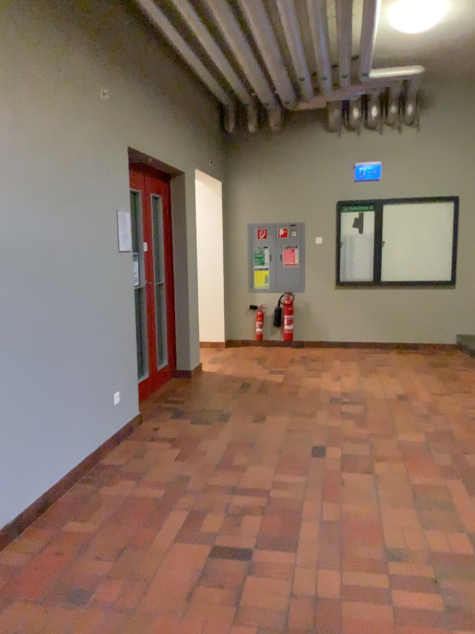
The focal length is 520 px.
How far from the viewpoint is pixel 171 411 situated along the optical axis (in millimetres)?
4625

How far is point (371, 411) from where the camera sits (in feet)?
14.7

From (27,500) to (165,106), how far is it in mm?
3566

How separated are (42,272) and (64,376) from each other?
2.14ft

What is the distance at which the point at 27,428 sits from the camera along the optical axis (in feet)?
8.96

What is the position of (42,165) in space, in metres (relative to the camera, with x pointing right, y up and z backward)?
(-1.05, 0.78, -2.82)

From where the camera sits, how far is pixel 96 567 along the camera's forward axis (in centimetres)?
235

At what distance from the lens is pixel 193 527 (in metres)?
2.67

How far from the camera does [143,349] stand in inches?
181

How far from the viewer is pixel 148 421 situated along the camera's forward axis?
434cm

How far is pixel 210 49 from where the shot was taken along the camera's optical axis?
4562mm

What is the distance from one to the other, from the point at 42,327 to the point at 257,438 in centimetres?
184

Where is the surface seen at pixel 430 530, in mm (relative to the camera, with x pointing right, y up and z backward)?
(974, -1103, -2625)

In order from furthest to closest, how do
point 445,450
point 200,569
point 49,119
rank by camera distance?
1. point 445,450
2. point 49,119
3. point 200,569

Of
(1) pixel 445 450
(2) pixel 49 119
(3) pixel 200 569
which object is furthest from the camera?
(1) pixel 445 450

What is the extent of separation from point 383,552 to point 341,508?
43cm

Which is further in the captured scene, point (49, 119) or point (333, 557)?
point (49, 119)

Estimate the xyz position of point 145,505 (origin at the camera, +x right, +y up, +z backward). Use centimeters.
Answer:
(-50, -108, -291)

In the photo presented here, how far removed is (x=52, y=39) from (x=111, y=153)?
0.89 metres

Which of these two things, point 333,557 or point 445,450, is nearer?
point 333,557

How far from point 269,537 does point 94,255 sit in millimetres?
2053

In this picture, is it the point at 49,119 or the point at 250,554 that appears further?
the point at 49,119

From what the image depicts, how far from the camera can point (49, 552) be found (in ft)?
8.11
